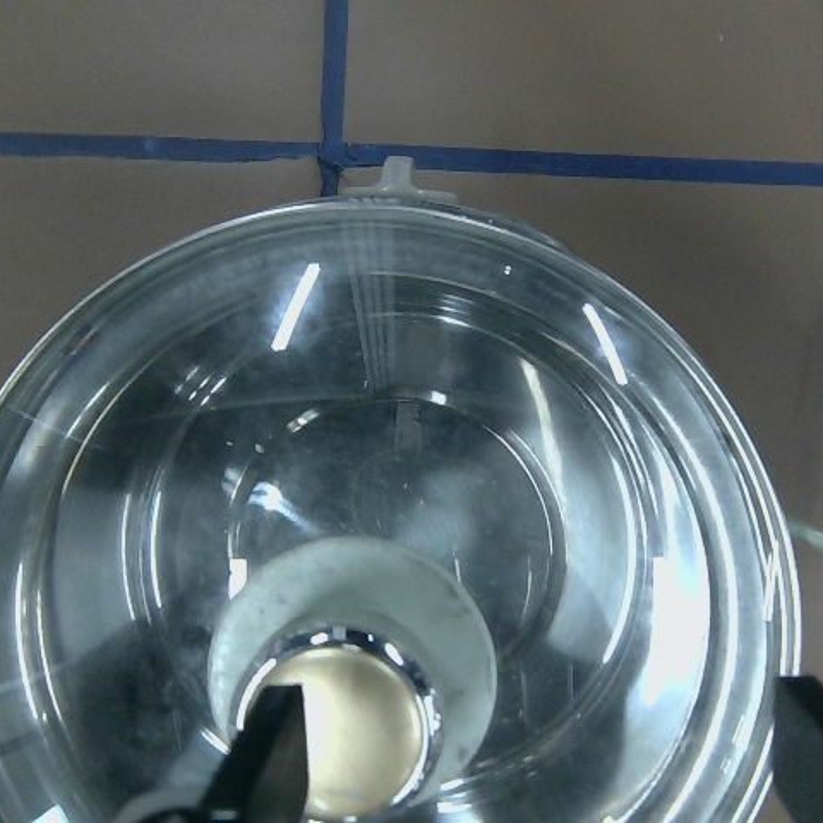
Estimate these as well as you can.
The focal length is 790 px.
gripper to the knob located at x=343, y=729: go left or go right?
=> left
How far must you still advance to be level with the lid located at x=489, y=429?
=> approximately 15.4 centimeters
